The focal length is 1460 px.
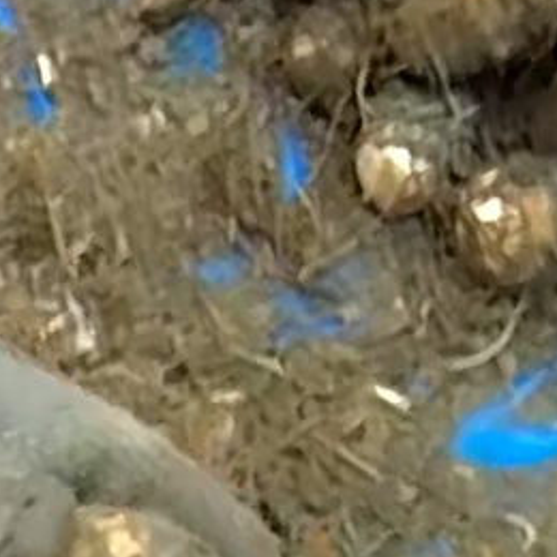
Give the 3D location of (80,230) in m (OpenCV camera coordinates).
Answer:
(-0.069, -0.017, 0.504)

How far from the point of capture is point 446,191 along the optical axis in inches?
20.37

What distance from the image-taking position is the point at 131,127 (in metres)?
0.54

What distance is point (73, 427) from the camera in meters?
0.31

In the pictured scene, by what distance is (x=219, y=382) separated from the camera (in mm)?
478

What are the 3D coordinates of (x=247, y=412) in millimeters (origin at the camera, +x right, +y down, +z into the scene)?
(-10, 44, 478)

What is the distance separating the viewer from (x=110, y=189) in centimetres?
51.6

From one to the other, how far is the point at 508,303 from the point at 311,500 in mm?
103

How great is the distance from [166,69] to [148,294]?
0.10 metres

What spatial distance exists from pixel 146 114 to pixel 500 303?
0.14 metres

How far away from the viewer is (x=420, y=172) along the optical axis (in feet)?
1.69

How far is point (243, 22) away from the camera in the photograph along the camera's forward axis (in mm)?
568

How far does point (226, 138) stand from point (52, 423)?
0.799 feet

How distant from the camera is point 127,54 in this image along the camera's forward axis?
0.55 m

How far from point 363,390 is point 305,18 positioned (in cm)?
13.7

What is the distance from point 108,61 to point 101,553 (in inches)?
11.80

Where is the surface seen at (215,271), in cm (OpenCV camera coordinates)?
(-2.3, -0.3, 52.1)

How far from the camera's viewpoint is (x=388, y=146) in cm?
52.0
